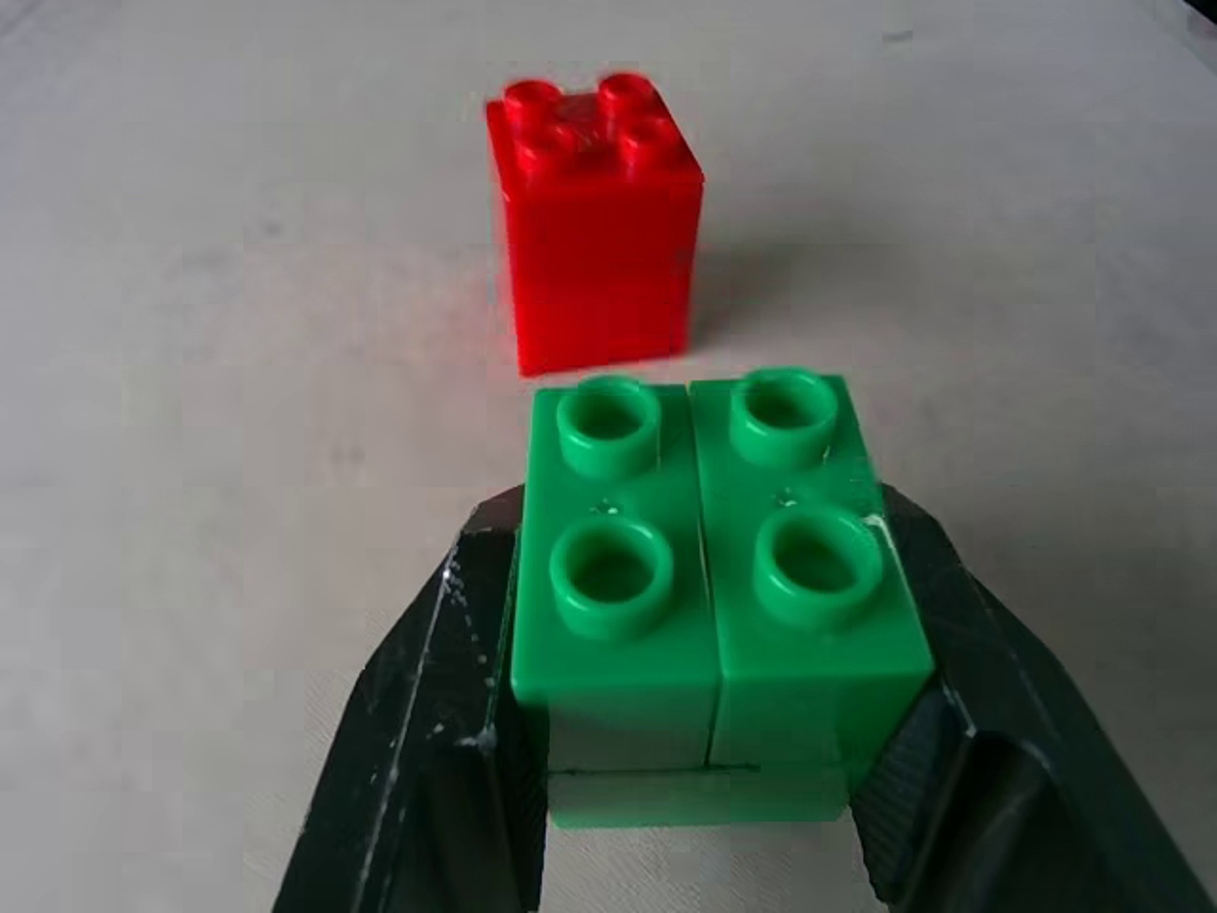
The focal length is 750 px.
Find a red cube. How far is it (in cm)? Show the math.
Pixel: (596, 221)
Endpoints: (587, 93), (623, 364)
Size in the image = √((623 − 587)² + (364 − 93)²) = 273 px
True size ≈ 4.8 cm
Depth = focal length × true size / size in the image = 750 × 4.8 / 273 = 13.2 cm
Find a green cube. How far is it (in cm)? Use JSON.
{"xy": [712, 590], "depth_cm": 6.5}
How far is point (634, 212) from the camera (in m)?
0.120
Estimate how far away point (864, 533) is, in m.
0.064
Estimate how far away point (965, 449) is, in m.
0.131
